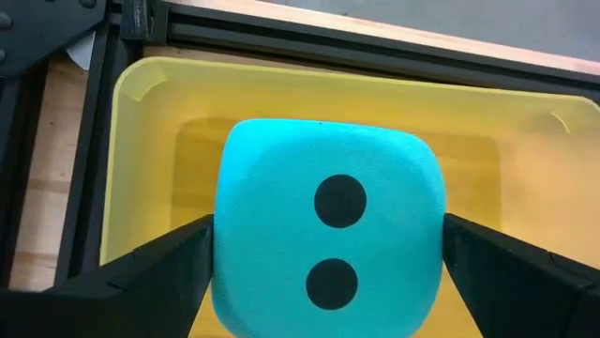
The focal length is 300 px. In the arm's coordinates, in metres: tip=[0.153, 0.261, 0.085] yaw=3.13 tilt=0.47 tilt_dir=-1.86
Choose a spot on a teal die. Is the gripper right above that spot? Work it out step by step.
Teal die: pixel (327, 225)
Where the gripper would land: (330, 224)
Gap right in the picture ~ -0.004 m
Gap up in the picture ~ 0.001 m
Picture right, in the arm's axes = (cos(yaw), sin(yaw)) = (cos(3.13), sin(3.13)) = (-1.000, 0.012)
Picture up, in the arm's axes = (-sin(yaw), cos(yaw)) = (-0.012, -1.000)
Move = gap right * picture right + gap up * picture up = -0.004 * (-1.000, 0.012) + 0.001 * (-0.012, -1.000) = (0.004, -0.001) m
New position = tip + move = (0.153, 0.261) + (0.004, -0.001) = (0.157, 0.260) m
Length of the move = sqrt(0.004**2 + (-0.001)**2) = 0.004 m
Lined up (within 0.02 m)? 0.004 < 0.02, so yes
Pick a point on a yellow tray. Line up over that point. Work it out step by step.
Yellow tray: pixel (141, 94)
Where the gripper would land: (330, 224)
Gap right in the picture ~ -0.084 m
Gap up in the picture ~ 0.061 m
Picture right, in the arm's axes = (cos(yaw), sin(yaw)) = (cos(3.13), sin(3.13)) = (-1.000, 0.012)
Picture up, in the arm's axes = (-sin(yaw), cos(yaw)) = (-0.012, -1.000)
Move = gap right * picture right + gap up * picture up = -0.084 * (-1.000, 0.012) + 0.061 * (-0.012, -1.000) = (0.083, -0.062) m
New position = tip + move = (0.153, 0.261) + (0.083, -0.062) = (0.236, 0.199) m
Length of the move = sqrt(0.083**2 + (-0.062)**2) = 0.104 m
Already lined up (within 0.02 m)? 0.104 >= 0.02, so no
